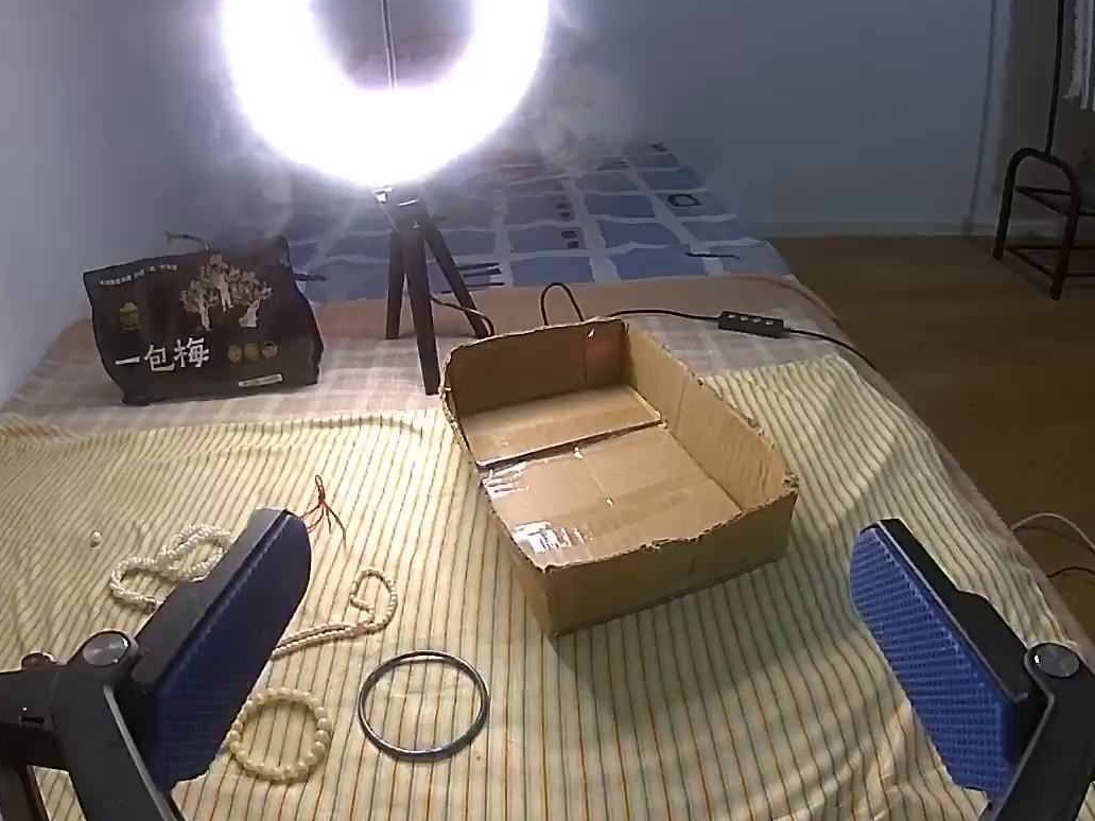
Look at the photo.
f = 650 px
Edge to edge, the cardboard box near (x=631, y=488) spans 0.182 meters.
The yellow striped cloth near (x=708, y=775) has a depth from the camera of 0.257 meters.
